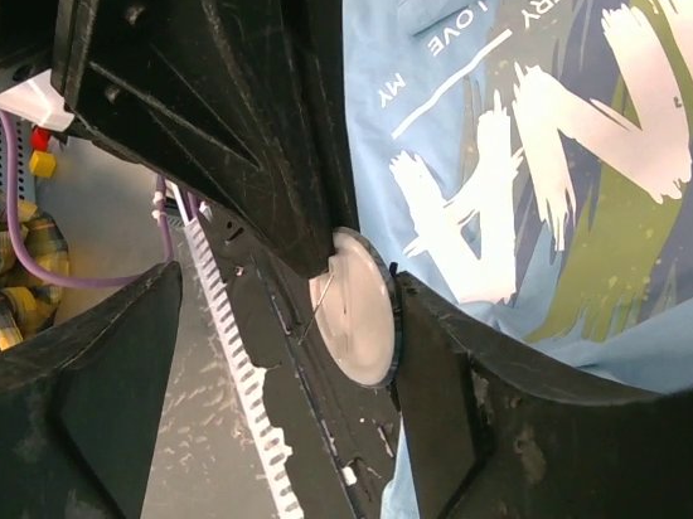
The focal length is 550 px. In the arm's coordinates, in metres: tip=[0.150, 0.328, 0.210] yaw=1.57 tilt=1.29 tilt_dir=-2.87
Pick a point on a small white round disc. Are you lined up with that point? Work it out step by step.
Small white round disc: pixel (357, 318)
Going straight down, the gripper lands at: (308, 285)
Error right in the picture ≈ 0.019 m
Error up in the picture ≈ -0.011 m
Picture right, in the arm's axes = (cos(yaw), sin(yaw)) = (cos(1.57), sin(1.57)) = (0.001, 1.000)
Picture up, in the arm's axes = (-sin(yaw), cos(yaw)) = (-1.000, 0.001)
Move = error right · picture right + error up · picture up = 0.019 · (0.001, 1.000) + (-0.011) · (-1.000, 0.001) = (0.011, 0.019) m
New position = tip + move = (0.150, 0.328) + (0.011, 0.019) = (0.161, 0.347) m
Length of the move = √(0.011² + 0.019²) = 0.022 m
Lined up (within 0.02 m)? 0.022 ≥ 0.02, so no
